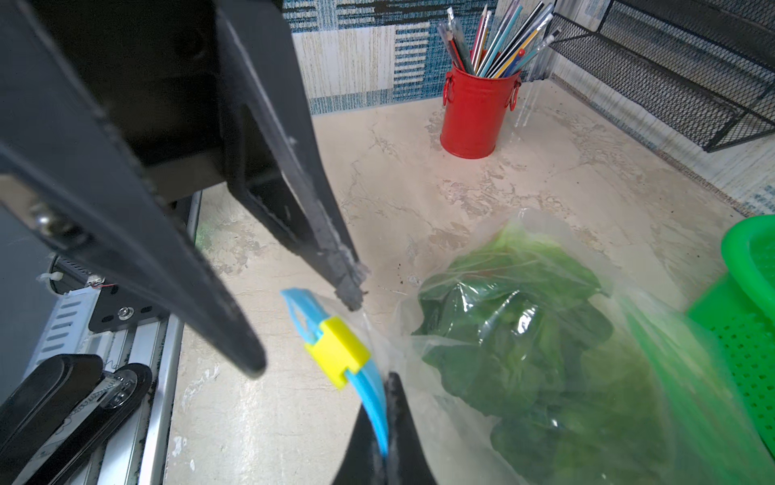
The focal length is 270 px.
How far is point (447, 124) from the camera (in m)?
0.43
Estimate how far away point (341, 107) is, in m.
0.60
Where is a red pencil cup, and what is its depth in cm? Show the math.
Pixel: (477, 98)
Endpoints: (474, 158), (482, 78)
Apparent size = √((482 - 474)² + (158 - 78)²) = 80 px
Real size ≈ 11.1 cm
Distance from the camera = focal length · real size / apparent size = 270 · 11.1 / 80 = 37.5 cm
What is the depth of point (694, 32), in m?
0.39
